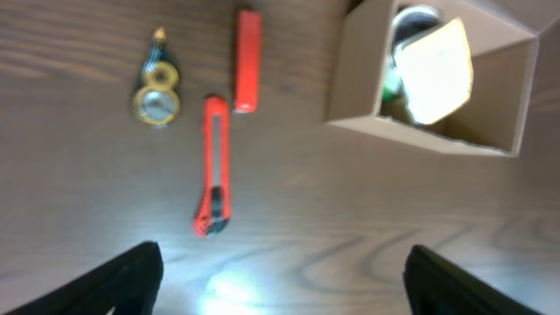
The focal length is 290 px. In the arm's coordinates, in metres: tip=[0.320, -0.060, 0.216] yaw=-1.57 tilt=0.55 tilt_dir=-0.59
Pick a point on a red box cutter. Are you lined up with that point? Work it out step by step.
Red box cutter: pixel (214, 211)
Where the gripper would land: (214, 187)
Error right in the image ≈ 0.001 m
Error up in the image ≈ -0.025 m
Image right, in the arm's axes = (cos(yaw), sin(yaw)) = (cos(-1.57), sin(-1.57)) = (0.001, -1.000)
Image up, in the arm's axes = (-sin(yaw), cos(yaw)) = (1.000, 0.001)
Move = error right × image right + error up × image up = 0.001 × (0.001, -1.000) + (-0.025) × (1.000, 0.001) = (-0.025, -0.001) m
Target = tip + move = (0.320, -0.060) + (-0.025, -0.001) = (0.295, -0.061) m
Length of the move = √((-0.025)² + (-0.001)²) = 0.025 m
Lined up (within 0.02 m)? 0.025 ≥ 0.02, so no
